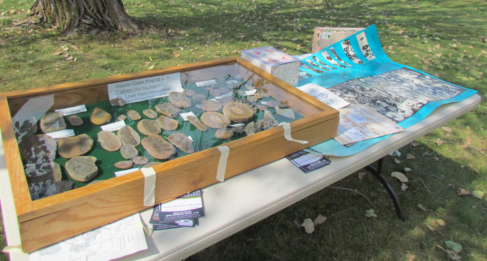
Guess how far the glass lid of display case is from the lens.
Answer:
about 816 mm
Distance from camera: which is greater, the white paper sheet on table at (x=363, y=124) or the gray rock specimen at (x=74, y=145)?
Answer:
the white paper sheet on table
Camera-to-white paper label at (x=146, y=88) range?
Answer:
about 916 mm
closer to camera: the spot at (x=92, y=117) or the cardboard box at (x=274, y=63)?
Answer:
the spot at (x=92, y=117)
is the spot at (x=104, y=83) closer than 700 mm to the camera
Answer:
no
